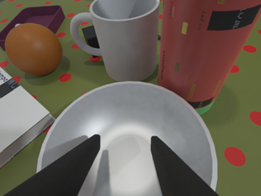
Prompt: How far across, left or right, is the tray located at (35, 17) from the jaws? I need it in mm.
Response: left 202 mm

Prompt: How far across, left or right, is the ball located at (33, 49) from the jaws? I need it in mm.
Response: left 110 mm

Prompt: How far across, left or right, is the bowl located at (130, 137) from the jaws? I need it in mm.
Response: right 4 mm

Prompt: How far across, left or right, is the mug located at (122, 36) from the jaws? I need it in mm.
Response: left 4 mm

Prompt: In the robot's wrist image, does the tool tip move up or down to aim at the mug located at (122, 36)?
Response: up

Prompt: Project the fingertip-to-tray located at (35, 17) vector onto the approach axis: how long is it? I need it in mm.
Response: about 221 mm

